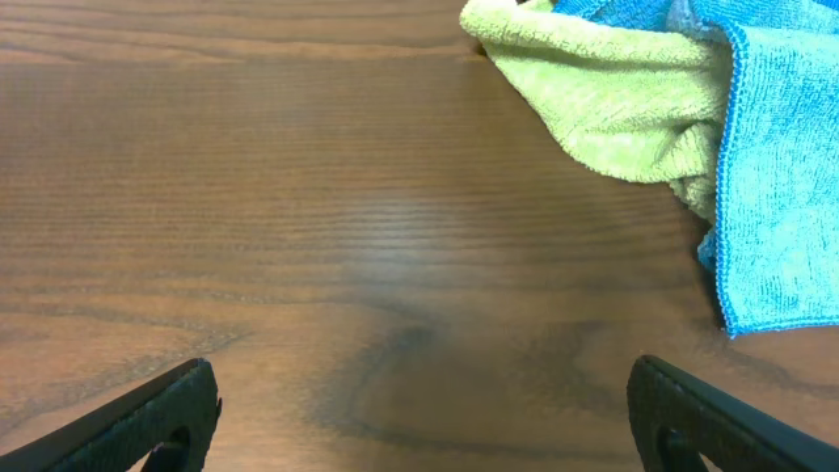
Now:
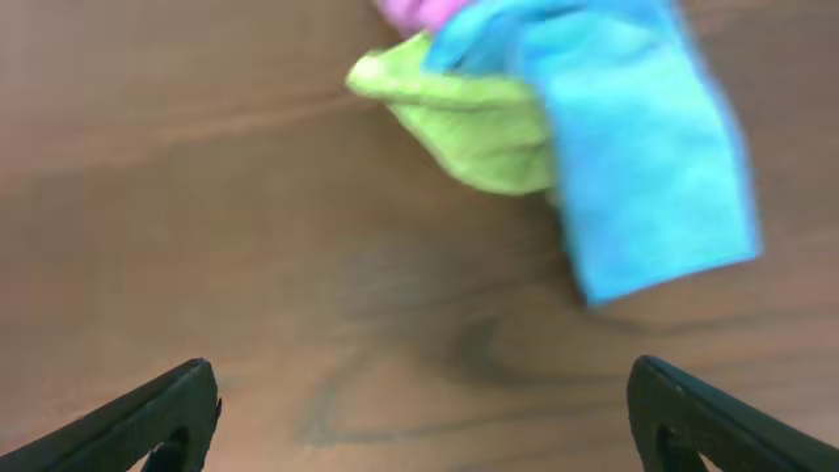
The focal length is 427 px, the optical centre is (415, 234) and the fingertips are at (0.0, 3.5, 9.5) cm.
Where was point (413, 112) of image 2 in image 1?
[531, 65]
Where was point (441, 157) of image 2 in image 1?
[551, 124]
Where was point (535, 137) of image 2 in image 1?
[692, 108]
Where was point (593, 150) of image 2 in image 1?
[781, 126]
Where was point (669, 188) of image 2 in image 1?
out of view
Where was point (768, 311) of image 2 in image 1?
out of view
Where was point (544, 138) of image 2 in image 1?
[706, 109]
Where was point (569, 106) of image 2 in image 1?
[762, 63]
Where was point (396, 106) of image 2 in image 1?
[508, 60]
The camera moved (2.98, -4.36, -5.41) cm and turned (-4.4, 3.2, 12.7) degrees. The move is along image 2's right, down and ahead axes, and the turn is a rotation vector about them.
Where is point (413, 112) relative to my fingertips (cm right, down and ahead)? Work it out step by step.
In image 1: (531, 65)
Lens distortion: small
Without the rotation = (531, 65) rotated by (4.4, -3.2, -12.7) degrees = (465, 9)
Parallax in y = 9 - 112 = -103 px
Pixels from centre = 9 - 234 = -225 px
Depth = (focal length * move down - pixels from centre * move ahead) / parallax = (427 * (-4.36) - (-225) * (-5.41)) / (-103) = (-1861.72 - 1217.25) / (-103) = -3078.97 / (-103) = 29.9 cm
Right of the camera = (x - centre x) * depth / focal length = (413 - 415) * 29.9 / 427 = -0.1 cm
Down from the camera = (y - centre y) * depth / focal length = (112 - 234) * 29.9 / 427 = -8.5 cm
From the fingertips = (right, down, depth) - fingertips = (-0.1, -8.5, 29.9) - (0.0, 3.5, 9.5) = (-0.1, -12.0, 20.4) cm
If I closed now, would that point be between the fingertips? no
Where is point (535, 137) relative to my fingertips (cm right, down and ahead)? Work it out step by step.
In image 1: (692, 108)
Lens distortion: small
Without the rotation = (692, 108) rotated by (4.4, -3.2, -12.7) degrees = (630, 21)
Parallax in y = 21 - 137 = -116 px
Pixels from centre = 21 - 234 = -213 px
Depth = (focal length * move down - pixels from centre * move ahead) / parallax = (427 * (-4.36) - (-213) * (-5.41)) / (-116) = (-1861.72 - 1152.33) / (-116) = -3014.05 / (-116) = 26.0 cm
Right of the camera = (x - centre x) * depth / focal length = (535 - 415) * 26.0 / 427 = 7.3 cm
Down from the camera = (y - centre y) * depth / focal length = (137 - 234) * 26.0 / 427 = -5.9 cm
From the fingertips = (right, down, depth) - fingertips = (7.3, -5.9, 26.0) - (0.0, 3.5, 9.5) = (7.3, -9.4, 16.5) cm
If I closed now, would that point be between the fingertips? no
